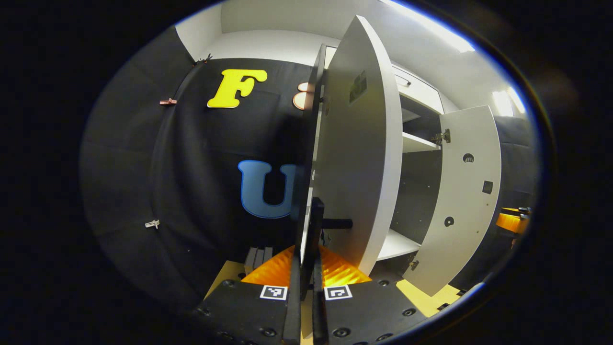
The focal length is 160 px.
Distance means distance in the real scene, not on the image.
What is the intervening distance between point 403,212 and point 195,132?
44.6 cm

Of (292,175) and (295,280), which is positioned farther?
(292,175)

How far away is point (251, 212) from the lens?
272mm

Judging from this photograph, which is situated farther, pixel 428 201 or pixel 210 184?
pixel 210 184

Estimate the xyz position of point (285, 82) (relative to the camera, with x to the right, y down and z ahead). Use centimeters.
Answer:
(-4.3, -22.2, 27.0)

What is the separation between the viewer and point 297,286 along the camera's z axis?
6.9 centimetres

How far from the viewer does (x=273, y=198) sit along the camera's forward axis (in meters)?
0.28

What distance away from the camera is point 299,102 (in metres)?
0.28

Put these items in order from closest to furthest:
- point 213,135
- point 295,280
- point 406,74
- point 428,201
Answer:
point 295,280, point 406,74, point 428,201, point 213,135

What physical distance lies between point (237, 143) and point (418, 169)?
332mm

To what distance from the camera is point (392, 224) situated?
26.3cm

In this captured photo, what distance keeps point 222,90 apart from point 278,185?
0.26 meters

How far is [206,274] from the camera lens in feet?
0.83

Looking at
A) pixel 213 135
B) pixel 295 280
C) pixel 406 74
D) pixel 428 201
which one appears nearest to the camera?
pixel 295 280

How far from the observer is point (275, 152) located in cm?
27.5

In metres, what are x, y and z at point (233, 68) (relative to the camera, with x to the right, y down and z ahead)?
(-0.166, -0.281, 0.244)

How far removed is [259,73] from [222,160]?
0.23m

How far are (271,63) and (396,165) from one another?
361 mm

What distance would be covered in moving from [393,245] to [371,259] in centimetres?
13.5

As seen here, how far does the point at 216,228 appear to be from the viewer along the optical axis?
25.9 cm

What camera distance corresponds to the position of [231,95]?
0.25m

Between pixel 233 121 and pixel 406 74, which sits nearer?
pixel 406 74

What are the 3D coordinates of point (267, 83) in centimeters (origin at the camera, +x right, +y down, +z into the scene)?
(-7.9, -21.8, 26.4)
